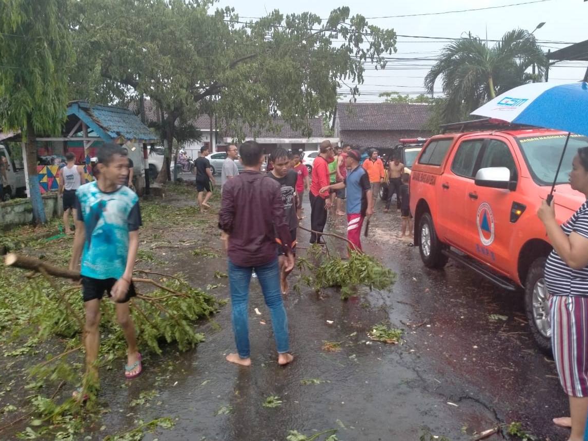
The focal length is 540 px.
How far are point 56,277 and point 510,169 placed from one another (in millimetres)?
4377

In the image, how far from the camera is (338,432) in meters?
3.53

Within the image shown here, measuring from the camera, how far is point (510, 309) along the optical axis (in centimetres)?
600

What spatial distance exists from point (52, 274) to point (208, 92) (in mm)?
18938

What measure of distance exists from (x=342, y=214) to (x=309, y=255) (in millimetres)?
6466

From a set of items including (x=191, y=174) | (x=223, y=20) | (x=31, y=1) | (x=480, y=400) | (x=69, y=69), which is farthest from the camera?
(x=191, y=174)

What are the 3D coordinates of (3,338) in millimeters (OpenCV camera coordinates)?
(-2903, 1182, 5438)

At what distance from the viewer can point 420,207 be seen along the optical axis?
27.3ft

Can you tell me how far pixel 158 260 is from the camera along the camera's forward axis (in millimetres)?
9010

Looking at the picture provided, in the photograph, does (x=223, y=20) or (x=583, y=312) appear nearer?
(x=583, y=312)

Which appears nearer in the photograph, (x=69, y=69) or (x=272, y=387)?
(x=272, y=387)

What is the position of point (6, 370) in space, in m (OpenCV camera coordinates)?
(-2.48, 1.30, 4.70)

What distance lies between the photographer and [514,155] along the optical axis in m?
5.58

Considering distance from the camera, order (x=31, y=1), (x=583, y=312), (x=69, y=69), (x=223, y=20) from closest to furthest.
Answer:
1. (x=583, y=312)
2. (x=31, y=1)
3. (x=69, y=69)
4. (x=223, y=20)

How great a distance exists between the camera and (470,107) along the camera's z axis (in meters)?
20.8

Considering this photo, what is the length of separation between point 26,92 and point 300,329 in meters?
7.99

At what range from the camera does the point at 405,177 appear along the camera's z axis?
12.3m

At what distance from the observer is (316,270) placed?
702 cm

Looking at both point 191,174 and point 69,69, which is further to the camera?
point 191,174

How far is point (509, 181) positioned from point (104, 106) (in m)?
15.4

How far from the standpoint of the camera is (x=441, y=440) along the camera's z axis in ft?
11.1

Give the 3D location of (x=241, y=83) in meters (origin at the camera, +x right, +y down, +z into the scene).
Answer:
(-1.87, -4.85, 19.21)

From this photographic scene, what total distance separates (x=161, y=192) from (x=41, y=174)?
530cm
